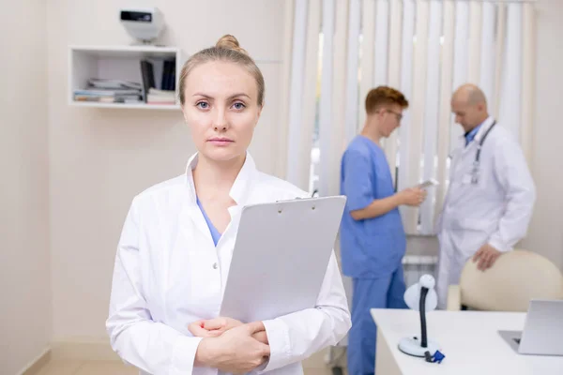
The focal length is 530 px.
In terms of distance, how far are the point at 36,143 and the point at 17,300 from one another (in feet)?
2.98

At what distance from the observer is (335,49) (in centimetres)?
328

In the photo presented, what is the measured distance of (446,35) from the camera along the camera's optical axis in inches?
129

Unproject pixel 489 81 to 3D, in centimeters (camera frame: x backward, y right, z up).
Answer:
(-333, 131, 67)

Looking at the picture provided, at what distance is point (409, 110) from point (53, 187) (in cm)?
230

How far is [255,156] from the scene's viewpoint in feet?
11.1

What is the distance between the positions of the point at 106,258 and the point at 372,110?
1914 millimetres

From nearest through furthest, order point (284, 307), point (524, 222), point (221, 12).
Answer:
1. point (284, 307)
2. point (524, 222)
3. point (221, 12)

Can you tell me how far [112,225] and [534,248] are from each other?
2754 millimetres

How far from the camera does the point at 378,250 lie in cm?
296

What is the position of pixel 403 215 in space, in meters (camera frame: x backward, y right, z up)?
(-3.39, 0.78, -0.18)

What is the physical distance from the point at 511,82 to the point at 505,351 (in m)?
2.09

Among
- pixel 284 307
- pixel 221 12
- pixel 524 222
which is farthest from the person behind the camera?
pixel 221 12

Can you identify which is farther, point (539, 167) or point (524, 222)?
point (539, 167)

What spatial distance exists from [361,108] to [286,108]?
48 centimetres

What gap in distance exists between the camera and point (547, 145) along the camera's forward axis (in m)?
3.42

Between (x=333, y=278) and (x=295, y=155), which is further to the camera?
(x=295, y=155)

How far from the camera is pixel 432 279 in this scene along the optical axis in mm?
1700

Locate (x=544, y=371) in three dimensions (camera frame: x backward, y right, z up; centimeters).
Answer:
(-159, 79, -55)

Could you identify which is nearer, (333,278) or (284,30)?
(333,278)

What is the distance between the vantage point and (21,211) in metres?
2.97

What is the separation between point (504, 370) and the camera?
1585 millimetres

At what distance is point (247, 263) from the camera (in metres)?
1.03
